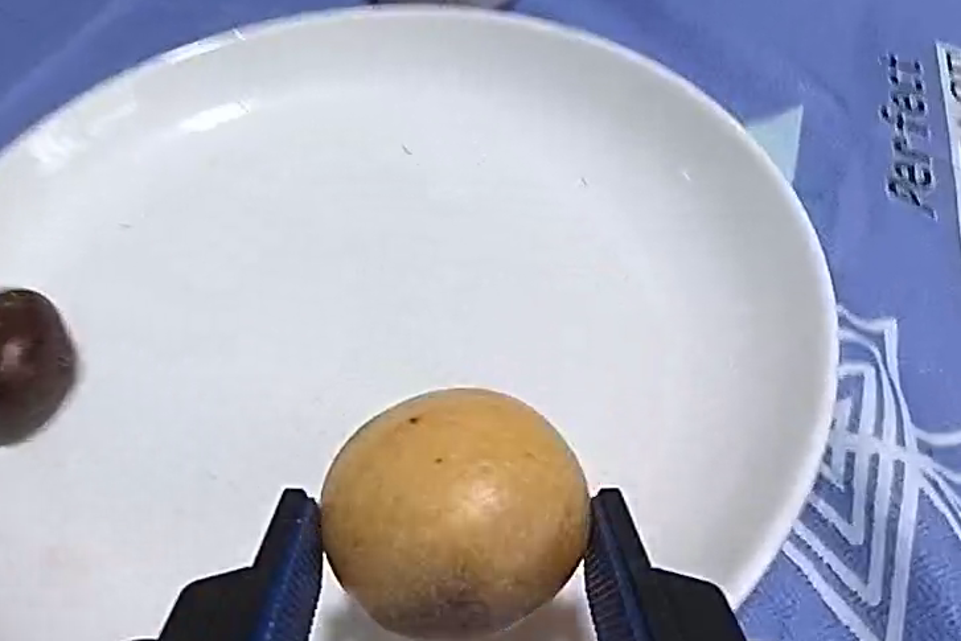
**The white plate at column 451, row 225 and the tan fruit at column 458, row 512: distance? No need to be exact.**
Straight line: 15 cm.

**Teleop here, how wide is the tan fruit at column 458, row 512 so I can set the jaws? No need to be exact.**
4 cm

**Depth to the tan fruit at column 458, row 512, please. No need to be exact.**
It's roughly 11 cm from the lens.

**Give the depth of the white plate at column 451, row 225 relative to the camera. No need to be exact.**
The camera is 24 cm from the white plate at column 451, row 225.

